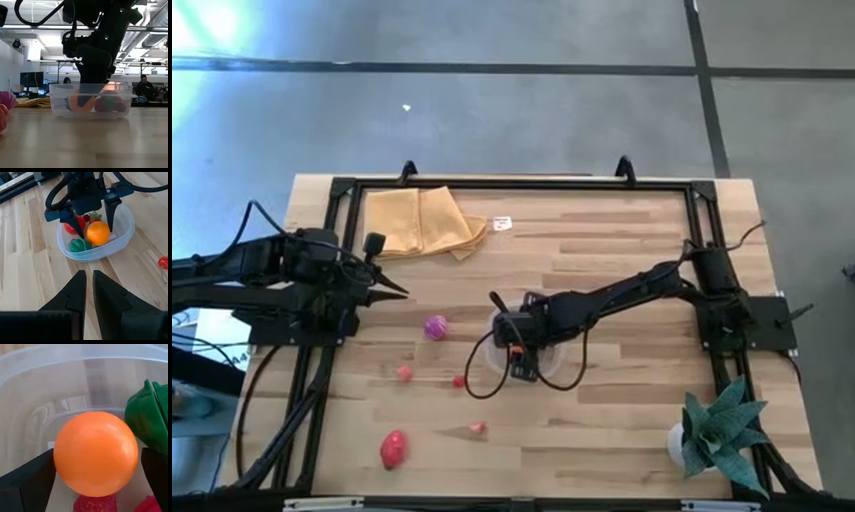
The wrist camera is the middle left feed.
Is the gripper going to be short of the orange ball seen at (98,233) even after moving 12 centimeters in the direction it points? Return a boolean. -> true
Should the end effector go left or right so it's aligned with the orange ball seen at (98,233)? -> right
